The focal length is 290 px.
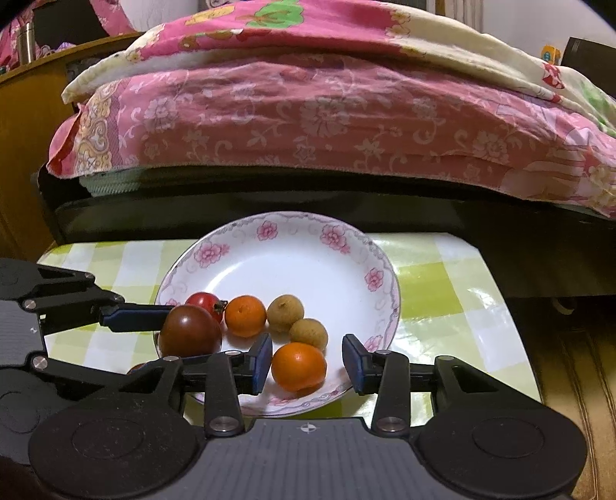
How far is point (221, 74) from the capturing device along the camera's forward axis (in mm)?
216

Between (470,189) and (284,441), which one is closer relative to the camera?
(284,441)

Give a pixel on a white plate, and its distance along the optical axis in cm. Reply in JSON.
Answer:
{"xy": [327, 269], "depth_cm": 24.2}

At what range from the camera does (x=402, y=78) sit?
0.202 metres

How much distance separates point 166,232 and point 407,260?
0.852 feet

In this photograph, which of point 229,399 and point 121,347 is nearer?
point 229,399

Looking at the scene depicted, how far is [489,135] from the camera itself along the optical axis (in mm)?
208

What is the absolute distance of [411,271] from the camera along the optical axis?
24.4 cm

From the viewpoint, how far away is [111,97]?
8.76 inches

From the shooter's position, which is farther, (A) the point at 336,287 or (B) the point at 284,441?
(A) the point at 336,287

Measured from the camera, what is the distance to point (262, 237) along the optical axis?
0.261 metres

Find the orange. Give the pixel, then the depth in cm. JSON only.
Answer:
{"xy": [298, 366], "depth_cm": 15.1}

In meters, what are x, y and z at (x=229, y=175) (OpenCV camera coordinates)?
(-0.080, -0.095, 0.265)

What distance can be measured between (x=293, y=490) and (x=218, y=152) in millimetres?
266

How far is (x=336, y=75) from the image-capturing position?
0.697ft

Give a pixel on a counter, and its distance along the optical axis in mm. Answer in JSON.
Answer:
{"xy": [443, 292], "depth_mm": 226}

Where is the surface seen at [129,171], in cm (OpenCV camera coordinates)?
(-21.1, -11.7, 27.1)

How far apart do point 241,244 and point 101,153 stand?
21.6cm

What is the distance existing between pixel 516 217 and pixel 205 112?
33.8 cm

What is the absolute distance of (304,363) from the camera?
152 millimetres
